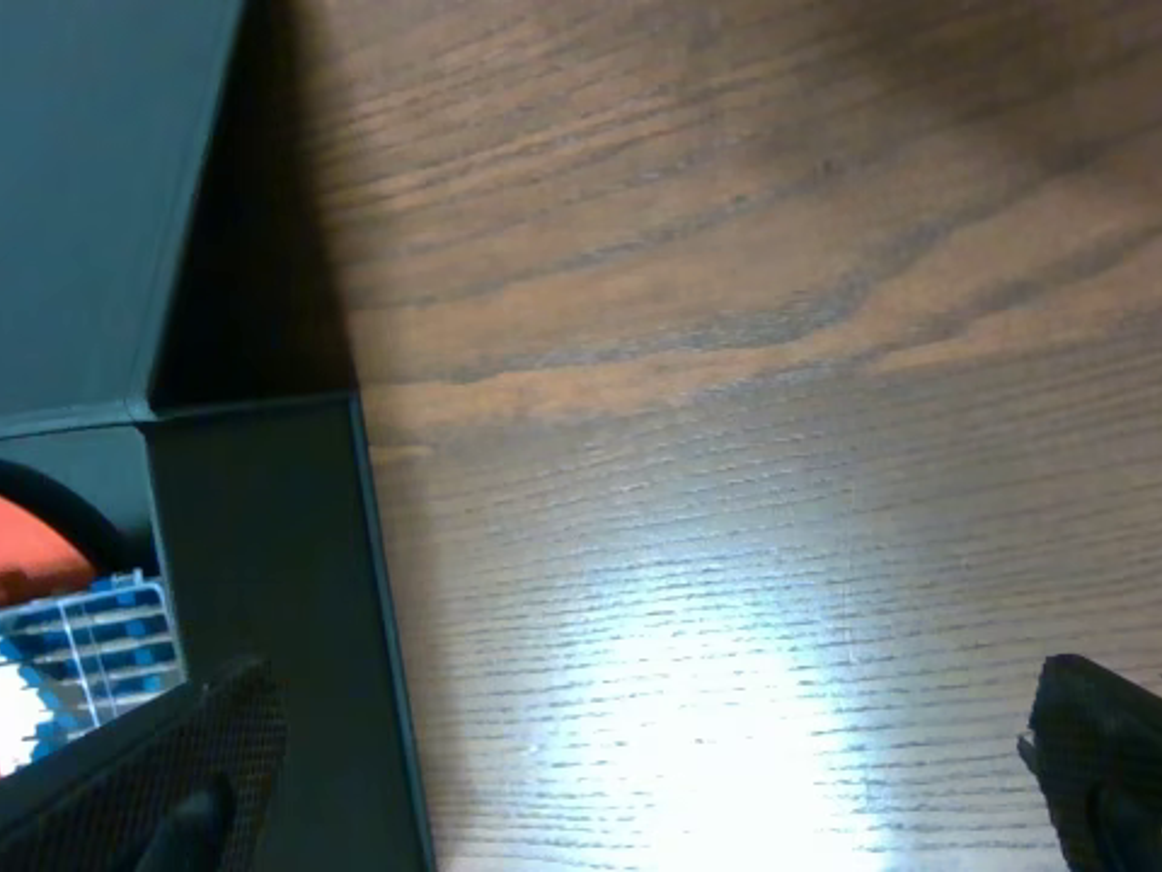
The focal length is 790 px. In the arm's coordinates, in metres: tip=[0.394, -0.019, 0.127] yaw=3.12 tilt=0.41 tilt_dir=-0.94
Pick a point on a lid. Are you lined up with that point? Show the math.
Lid: pixel (47, 93)
Where the gripper would land: (776, 505)
Error right in the image: about -0.228 m
Error up in the image: about 0.124 m
Image right, in the arm's axes = (cos(yaw), sin(yaw)) = (cos(3.12), sin(3.12)) = (-1.000, 0.022)
Image up, in the arm's axes = (-sin(yaw), cos(yaw)) = (-0.022, -1.000)
Move = error right * image right + error up * image up = -0.228 * (-1.000, 0.022) + 0.124 * (-0.022, -1.000) = (0.225, -0.129) m
New position = tip + move = (0.394, -0.019) + (0.225, -0.129) = (0.619, -0.148) m
Length of the move = sqrt(0.225^2 + (-0.129)^2) = 0.259 m
Lined up (within 0.02 m)? 0.259 >= 0.02, so no
